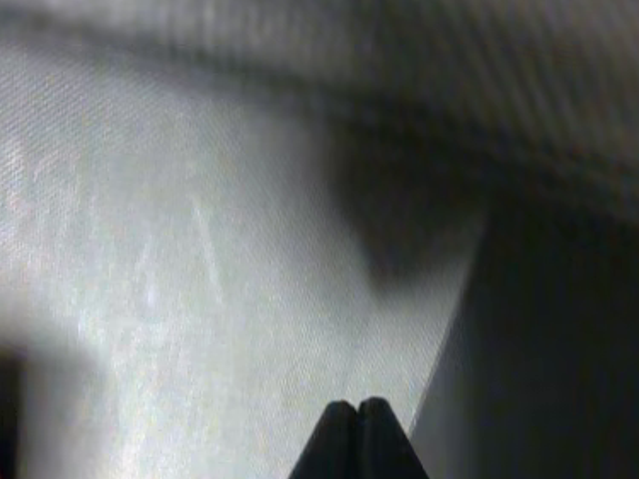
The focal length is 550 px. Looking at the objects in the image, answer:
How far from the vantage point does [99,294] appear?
0.119 m

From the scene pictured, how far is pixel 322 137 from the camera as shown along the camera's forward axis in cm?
11.0

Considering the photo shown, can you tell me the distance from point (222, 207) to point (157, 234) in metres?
0.015

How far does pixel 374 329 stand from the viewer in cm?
12.3

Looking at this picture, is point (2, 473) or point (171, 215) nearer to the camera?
point (171, 215)

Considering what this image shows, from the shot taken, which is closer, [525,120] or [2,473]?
[525,120]

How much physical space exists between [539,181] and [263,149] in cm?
5.7

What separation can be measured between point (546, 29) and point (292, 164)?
5.6 cm

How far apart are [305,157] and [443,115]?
29 millimetres

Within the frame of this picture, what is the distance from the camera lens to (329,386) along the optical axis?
127mm

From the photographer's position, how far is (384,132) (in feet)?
0.359

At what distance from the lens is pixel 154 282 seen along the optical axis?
119mm

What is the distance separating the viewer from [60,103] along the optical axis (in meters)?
0.107

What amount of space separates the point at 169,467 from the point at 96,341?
0.036 m

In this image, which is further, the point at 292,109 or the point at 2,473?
the point at 2,473

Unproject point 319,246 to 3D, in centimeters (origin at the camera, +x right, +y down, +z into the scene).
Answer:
(0.0, 0.1, 11.7)

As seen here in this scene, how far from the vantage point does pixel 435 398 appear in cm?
12.9

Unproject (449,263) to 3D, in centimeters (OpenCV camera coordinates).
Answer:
(2.8, 0.5, 11.8)

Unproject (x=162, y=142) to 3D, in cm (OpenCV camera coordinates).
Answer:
(-3.0, -1.9, 10.9)

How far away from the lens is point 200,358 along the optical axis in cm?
12.5

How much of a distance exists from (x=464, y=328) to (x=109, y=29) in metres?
0.094
